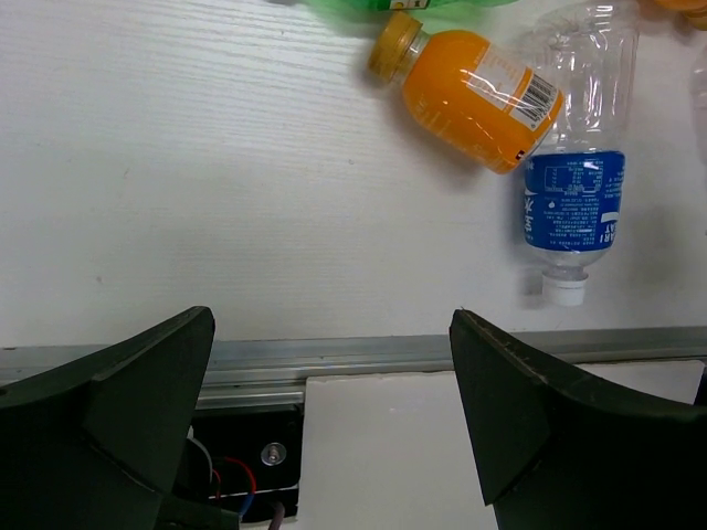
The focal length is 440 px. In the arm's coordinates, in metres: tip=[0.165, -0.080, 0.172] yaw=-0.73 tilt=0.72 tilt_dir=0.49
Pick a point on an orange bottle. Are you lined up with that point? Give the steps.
Orange bottle: pixel (470, 97)
Where the gripper would land if lowered straight down: (272, 244)
Gap right in the image ≈ 0.110 m
Gap up in the image ≈ 0.092 m
Image right, in the arm's axes = (cos(yaw), sin(yaw)) = (cos(-0.73), sin(-0.73)) = (0.745, -0.667)
Image up, in the arm's axes = (-sin(yaw), cos(yaw)) = (0.667, 0.745)
Move = gap right × image right + gap up × image up = 0.110 × (0.745, -0.667) + 0.092 × (0.667, 0.745) = (0.143, -0.005) m
Goal = tip + move = (0.165, -0.080) + (0.143, -0.005) = (0.308, -0.085) m
Length of the move = √(0.143² + (-0.005)²) = 0.143 m
Lined up (within 0.02 m)? 0.143 ≥ 0.02, so no
